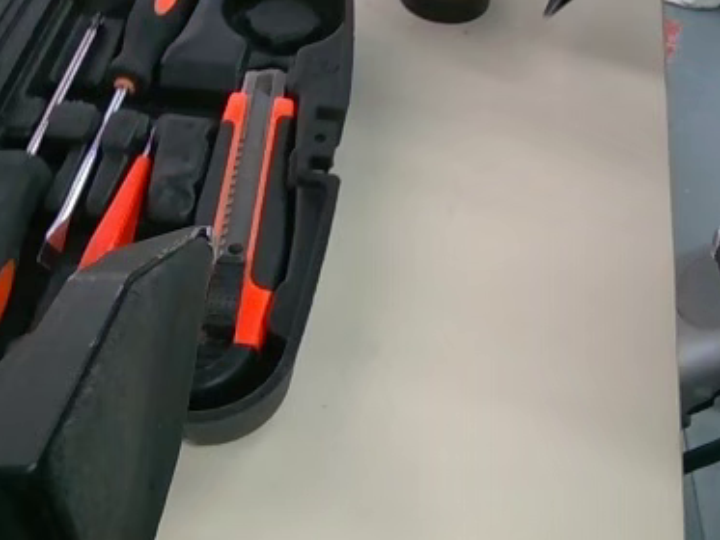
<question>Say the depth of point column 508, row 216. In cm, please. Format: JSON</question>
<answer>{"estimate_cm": 32.6}</answer>
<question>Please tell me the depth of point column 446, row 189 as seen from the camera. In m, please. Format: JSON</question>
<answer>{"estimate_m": 0.333}</answer>
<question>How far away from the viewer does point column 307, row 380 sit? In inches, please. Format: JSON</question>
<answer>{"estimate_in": 11.0}</answer>
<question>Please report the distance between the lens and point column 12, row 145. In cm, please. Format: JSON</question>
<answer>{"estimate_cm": 31.0}</answer>
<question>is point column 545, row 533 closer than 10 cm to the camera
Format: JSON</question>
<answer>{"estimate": false}</answer>
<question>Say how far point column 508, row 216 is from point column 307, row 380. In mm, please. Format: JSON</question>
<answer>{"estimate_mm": 113}</answer>
